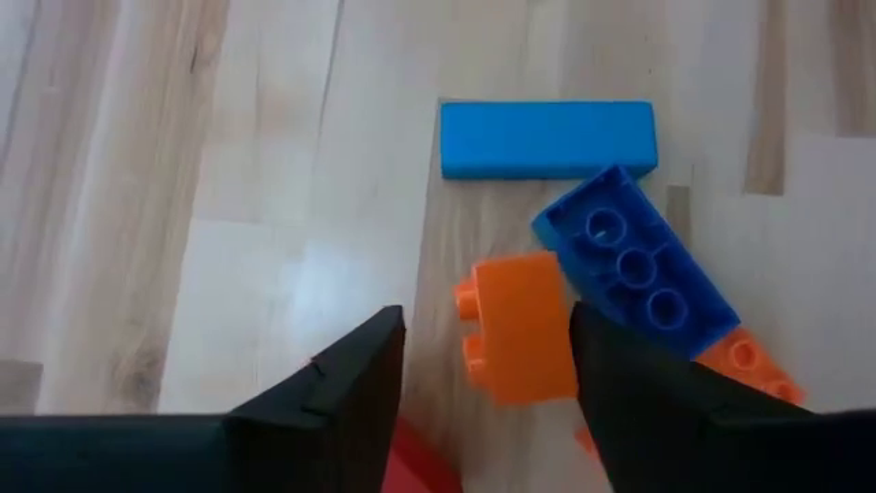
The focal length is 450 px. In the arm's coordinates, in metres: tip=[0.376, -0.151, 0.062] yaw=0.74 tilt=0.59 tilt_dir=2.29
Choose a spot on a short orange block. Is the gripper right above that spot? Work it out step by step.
Short orange block: pixel (518, 327)
Going straight down, the gripper lands at: (483, 328)
Gap right in the picture ≈ 0.006 m
Gap up in the picture ≈ 0.000 m
Picture right, in the arm's axes = (cos(yaw), sin(yaw)) = (cos(0.74), sin(0.74)) = (0.738, 0.674)
Picture up, in the arm's axes = (-sin(yaw), cos(yaw)) = (-0.674, 0.738)
Move = gap right × picture right + gap up × picture up = 0.006 × (0.738, 0.674) + 0.000 × (-0.674, 0.738) = (0.004, 0.004) m
Target = tip + move = (0.376, -0.151) + (0.004, 0.004) = (0.380, -0.147) m
Distance to move = √(0.004² + 0.004²) = 0.006 m
Lined up (within 0.02 m)? 0.006 < 0.02, so yes
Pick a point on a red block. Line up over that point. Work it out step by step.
Red block: pixel (416, 466)
Going straight down, the gripper lands at: (483, 328)
Gap right in the picture ≈ -0.017 m
Gap up in the picture ≈ -0.038 m
Picture right, in the arm's axes = (cos(yaw), sin(yaw)) = (cos(0.74), sin(0.74)) = (0.738, 0.674)
Picture up, in the arm's axes = (-sin(yaw), cos(yaw)) = (-0.674, 0.738)
Move = gap right × picture right + gap up × picture up = -0.017 × (0.738, 0.674) + (-0.038) × (-0.674, 0.738) = (0.013, -0.040) m
Target = tip + move = (0.376, -0.151) + (0.013, -0.040) = (0.389, -0.191) m
Distance to move = √(0.013² + (-0.040)²) = 0.042 m
Lined up before the move (within 0.02 m)? 0.042 ≥ 0.02, so no
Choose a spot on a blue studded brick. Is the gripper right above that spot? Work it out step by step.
Blue studded brick: pixel (637, 267)
Going straight down, the gripper lands at: (483, 328)
Gap right in the picture ≈ 0.053 m
Gap up in the picture ≈ 0.021 m
Picture right, in the arm's axes = (cos(yaw), sin(yaw)) = (cos(0.74), sin(0.74)) = (0.738, 0.674)
Picture up, in the arm's axes = (-sin(yaw), cos(yaw)) = (-0.674, 0.738)
Move = gap right × picture right + gap up × picture up = 0.053 × (0.738, 0.674) + 0.021 × (-0.674, 0.738) = (0.025, 0.051) m
Target = tip + move = (0.376, -0.151) + (0.025, 0.051) = (0.401, -0.100) m
Distance to move = √(0.025² + 0.051²) = 0.057 m
Lined up (within 0.02 m)? 0.057 ≥ 0.02, so no
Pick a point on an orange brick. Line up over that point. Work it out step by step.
Orange brick: pixel (746, 363)
Going straight down, the gripper lands at: (483, 328)
Gap right in the picture ≈ 0.085 m
Gap up in the picture ≈ -0.009 m
Picture right, in the arm's axes = (cos(yaw), sin(yaw)) = (cos(0.74), sin(0.74)) = (0.738, 0.674)
Picture up, in the arm's axes = (-sin(yaw), cos(yaw)) = (-0.674, 0.738)
Move = gap right × picture right + gap up × picture up = 0.085 × (0.738, 0.674) + (-0.009) × (-0.674, 0.738) = (0.069, 0.051) m
Target = tip + move = (0.376, -0.151) + (0.069, 0.051) = (0.445, -0.100) m
Distance to move = √(0.069² + 0.051²) = 0.086 m
Lined up before the move (within 0.02 m)? 0.086 ≥ 0.02, so no
